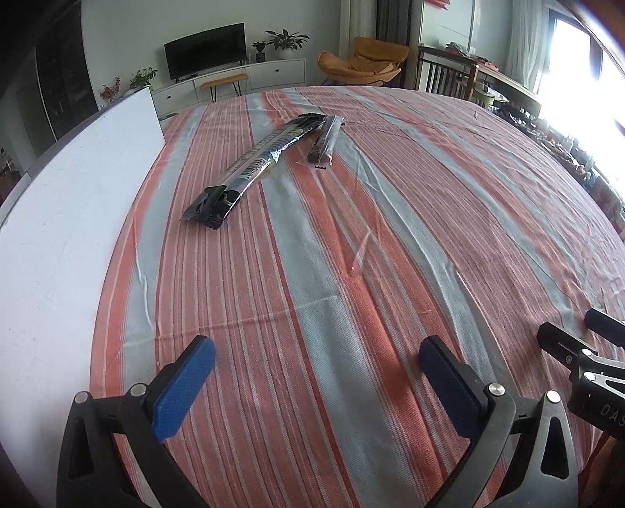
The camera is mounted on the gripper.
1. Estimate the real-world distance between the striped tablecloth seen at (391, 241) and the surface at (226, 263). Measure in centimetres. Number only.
10.6
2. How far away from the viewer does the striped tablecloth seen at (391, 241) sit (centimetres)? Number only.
15.2
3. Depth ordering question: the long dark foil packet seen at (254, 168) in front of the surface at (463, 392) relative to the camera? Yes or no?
no
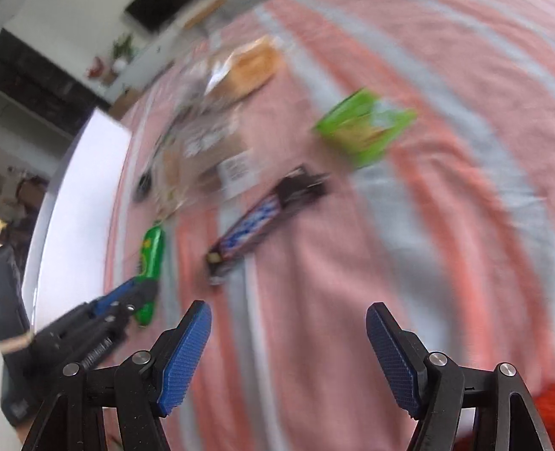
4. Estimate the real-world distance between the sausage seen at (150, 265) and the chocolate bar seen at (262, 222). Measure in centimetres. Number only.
13.0
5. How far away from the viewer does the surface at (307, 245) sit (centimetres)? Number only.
16.0
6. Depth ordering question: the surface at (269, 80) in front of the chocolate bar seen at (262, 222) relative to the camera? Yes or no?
no
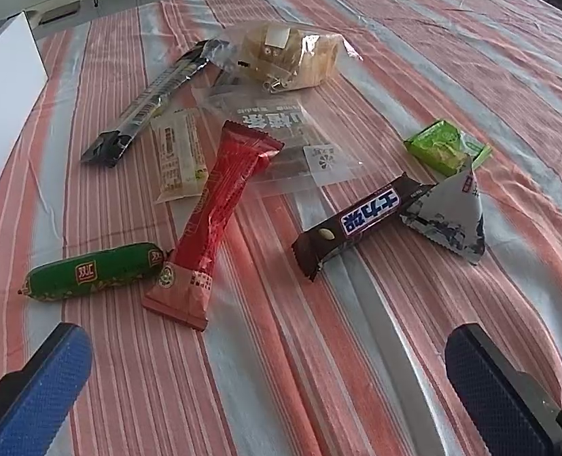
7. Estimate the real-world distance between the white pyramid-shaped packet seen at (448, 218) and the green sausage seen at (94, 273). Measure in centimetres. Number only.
22.3
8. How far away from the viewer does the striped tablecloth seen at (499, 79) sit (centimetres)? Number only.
40.2
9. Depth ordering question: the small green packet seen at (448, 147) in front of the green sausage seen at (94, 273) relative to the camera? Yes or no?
no
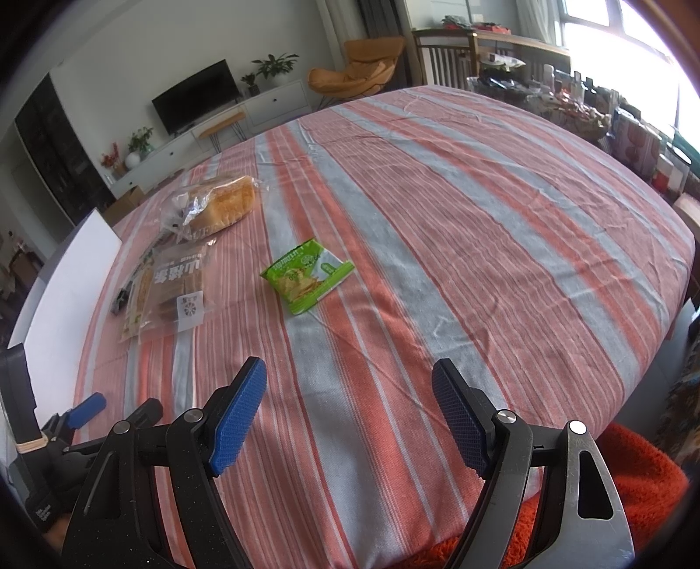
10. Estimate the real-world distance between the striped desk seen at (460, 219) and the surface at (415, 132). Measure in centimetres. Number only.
22.2
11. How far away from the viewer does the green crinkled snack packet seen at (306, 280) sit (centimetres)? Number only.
20.0
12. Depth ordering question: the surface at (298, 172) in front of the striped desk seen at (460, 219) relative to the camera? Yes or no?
no
